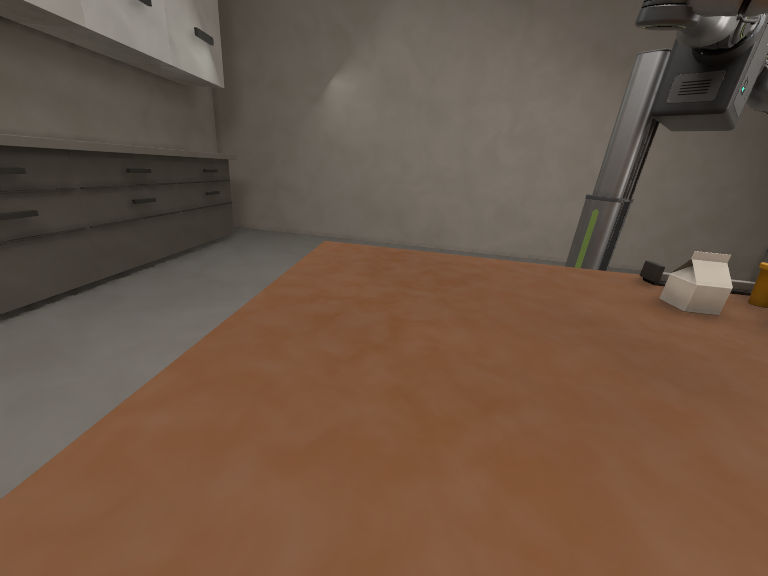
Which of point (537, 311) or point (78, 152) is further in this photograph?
point (78, 152)

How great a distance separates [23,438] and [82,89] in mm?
2632

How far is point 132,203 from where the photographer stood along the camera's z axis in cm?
241.3

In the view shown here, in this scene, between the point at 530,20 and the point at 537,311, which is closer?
the point at 537,311

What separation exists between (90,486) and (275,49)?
183.00 inches

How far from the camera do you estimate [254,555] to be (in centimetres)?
15.5

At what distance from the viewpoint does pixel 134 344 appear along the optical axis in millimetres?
1626

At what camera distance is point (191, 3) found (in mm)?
2751

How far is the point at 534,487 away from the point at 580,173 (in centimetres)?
456.6

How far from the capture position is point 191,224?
3103 millimetres

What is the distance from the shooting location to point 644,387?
1.049 feet

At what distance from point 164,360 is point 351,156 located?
3.253 m

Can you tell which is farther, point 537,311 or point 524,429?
point 537,311

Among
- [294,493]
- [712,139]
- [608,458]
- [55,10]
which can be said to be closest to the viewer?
[294,493]

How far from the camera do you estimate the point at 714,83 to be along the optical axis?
904mm

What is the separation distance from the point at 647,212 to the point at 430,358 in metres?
4.947

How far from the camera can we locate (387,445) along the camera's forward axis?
22.4cm

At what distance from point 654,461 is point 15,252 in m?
2.686

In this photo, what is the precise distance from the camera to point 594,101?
357.3cm

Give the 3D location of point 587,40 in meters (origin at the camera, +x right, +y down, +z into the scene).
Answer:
(2.191, -2.665, 3.387)

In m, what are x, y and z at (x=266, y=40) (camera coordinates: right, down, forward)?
(-1.357, -2.858, 3.632)

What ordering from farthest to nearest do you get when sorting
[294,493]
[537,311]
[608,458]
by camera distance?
[537,311] > [608,458] > [294,493]

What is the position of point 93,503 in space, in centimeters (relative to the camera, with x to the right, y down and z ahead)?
(-15.8, 11.7, 17.1)
